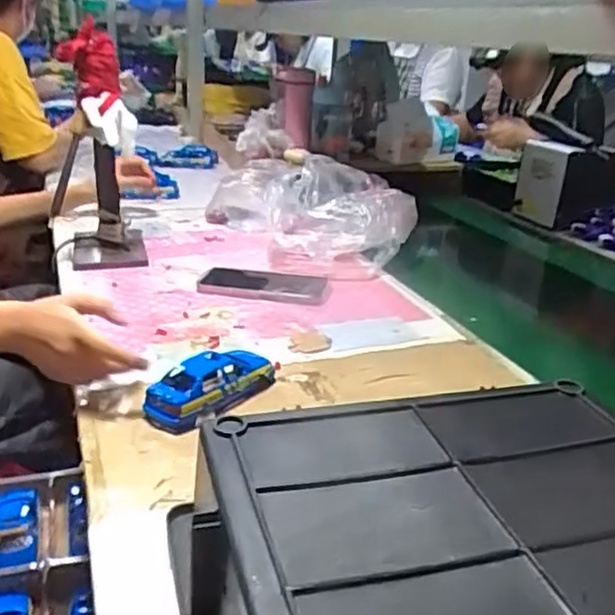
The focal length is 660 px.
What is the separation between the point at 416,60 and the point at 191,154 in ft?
4.432

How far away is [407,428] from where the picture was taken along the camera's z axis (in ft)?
1.338

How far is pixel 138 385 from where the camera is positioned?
630mm

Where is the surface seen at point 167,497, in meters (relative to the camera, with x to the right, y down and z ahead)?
(-0.103, 0.140, 0.485)

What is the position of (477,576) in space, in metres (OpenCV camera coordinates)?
(0.079, 0.125, 0.305)

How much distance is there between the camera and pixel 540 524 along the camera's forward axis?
1.100ft

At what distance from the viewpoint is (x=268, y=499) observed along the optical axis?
33.9 cm

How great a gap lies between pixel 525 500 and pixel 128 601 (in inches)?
9.55

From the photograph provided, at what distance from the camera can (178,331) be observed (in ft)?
2.428

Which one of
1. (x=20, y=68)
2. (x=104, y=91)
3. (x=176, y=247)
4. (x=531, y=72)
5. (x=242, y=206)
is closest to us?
(x=104, y=91)

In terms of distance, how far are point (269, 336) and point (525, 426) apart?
368 millimetres

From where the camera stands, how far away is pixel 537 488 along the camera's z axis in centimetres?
36.5

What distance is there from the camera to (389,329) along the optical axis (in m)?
0.767

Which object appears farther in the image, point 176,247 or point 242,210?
point 242,210

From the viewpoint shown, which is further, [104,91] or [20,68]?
[20,68]

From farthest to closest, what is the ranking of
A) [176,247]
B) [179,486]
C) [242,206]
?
[242,206]
[176,247]
[179,486]

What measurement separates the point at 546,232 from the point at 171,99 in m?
1.664

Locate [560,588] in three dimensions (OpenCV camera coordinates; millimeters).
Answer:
(116, 129, 301)

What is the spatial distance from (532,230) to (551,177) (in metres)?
0.105

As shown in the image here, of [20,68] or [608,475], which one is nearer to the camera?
[608,475]

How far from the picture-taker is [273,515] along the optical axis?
0.330m

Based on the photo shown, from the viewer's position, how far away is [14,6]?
62.41 inches

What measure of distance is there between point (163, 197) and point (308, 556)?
43.65 inches
